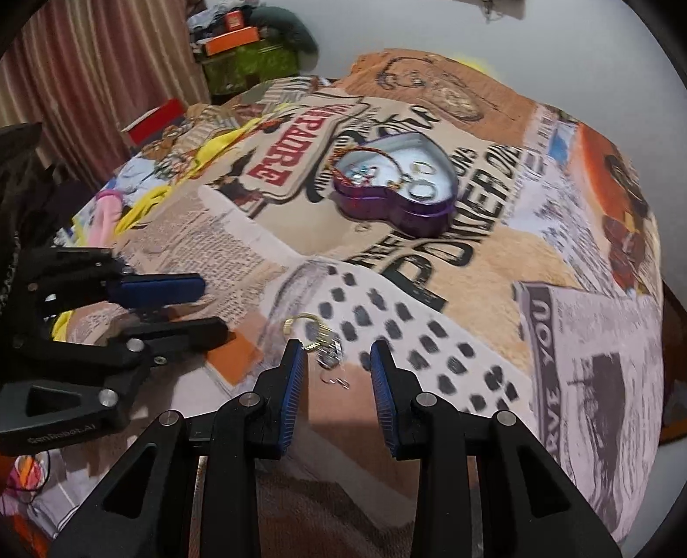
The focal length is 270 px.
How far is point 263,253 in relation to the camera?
0.194 meters

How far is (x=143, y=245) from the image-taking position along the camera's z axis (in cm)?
19.9

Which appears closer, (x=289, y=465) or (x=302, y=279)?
(x=289, y=465)

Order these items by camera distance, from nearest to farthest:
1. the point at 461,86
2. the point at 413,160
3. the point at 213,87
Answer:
the point at 413,160, the point at 461,86, the point at 213,87

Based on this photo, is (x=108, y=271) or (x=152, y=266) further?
(x=152, y=266)

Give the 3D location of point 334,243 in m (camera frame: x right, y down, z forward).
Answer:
(-0.006, -0.027, 0.200)

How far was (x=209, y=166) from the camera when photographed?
31.0cm

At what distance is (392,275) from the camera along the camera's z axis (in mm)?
152

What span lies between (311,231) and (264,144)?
0.463 feet

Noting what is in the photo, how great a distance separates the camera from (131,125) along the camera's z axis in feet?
2.369

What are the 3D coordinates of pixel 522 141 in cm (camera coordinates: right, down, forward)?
(33.8, -25.7, 37.2)

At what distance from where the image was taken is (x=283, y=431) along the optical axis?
7.0 centimetres

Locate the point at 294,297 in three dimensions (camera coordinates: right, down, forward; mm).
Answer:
(-27, 10, 145)

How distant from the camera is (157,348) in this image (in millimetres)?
92

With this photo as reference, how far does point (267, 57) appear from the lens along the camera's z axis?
3.591ft

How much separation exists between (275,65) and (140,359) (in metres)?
1.715

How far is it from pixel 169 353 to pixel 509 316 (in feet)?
0.581

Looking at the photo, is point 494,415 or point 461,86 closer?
point 494,415

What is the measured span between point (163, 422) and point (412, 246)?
17.0cm

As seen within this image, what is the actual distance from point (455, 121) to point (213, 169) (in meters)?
0.376

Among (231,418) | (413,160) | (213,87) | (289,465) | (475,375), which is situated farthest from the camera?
(213,87)

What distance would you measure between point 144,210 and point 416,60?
0.697 m

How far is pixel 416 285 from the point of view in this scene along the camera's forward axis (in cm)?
14.8
